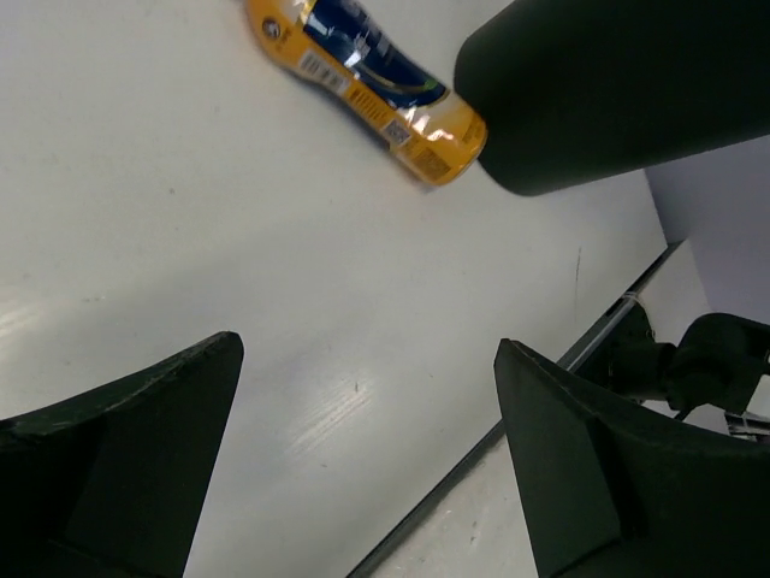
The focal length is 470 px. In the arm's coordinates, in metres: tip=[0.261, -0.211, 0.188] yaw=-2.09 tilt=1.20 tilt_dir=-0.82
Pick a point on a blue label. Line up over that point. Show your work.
Blue label: pixel (338, 24)
Spot straight below the gripper: (206, 368)
Offset right in the picture ≈ 0.044 m
Offset up in the picture ≈ 0.215 m
Picture right, in the arm's axes = (cos(yaw), sin(yaw)) = (cos(-2.09), sin(-2.09)) = (-0.496, -0.868)
Picture up, in the arm's axes = (-sin(yaw), cos(yaw)) = (0.868, -0.496)
Move = offset right × picture right + offset up × picture up = 0.044 × (-0.496, -0.868) + 0.215 × (0.868, -0.496) = (0.165, -0.145) m
Target = tip + move = (0.261, -0.211) + (0.165, -0.145) = (0.426, -0.356) m
Length of the move = √(0.165² + (-0.145)²) = 0.220 m
Lined up already (within 0.02 m)? 0.220 ≥ 0.02, so no
